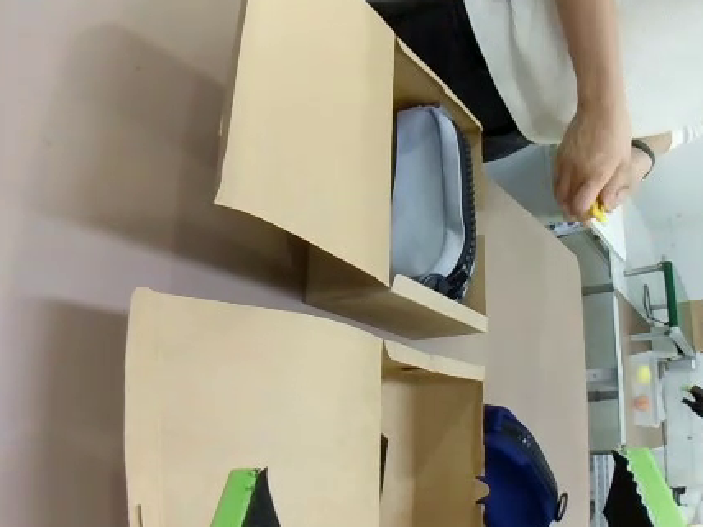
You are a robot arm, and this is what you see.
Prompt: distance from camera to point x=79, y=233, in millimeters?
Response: I'd say 342 millimeters.

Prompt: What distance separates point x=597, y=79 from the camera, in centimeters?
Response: The depth is 58.3 centimeters.

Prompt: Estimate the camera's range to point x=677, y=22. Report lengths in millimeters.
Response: Its depth is about 632 millimeters.

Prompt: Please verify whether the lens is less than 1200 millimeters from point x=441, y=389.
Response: yes

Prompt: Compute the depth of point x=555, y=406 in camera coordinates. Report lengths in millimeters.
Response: It's roughly 961 millimeters from the lens.

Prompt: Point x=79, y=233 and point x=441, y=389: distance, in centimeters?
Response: It comes to 39.5 centimeters.

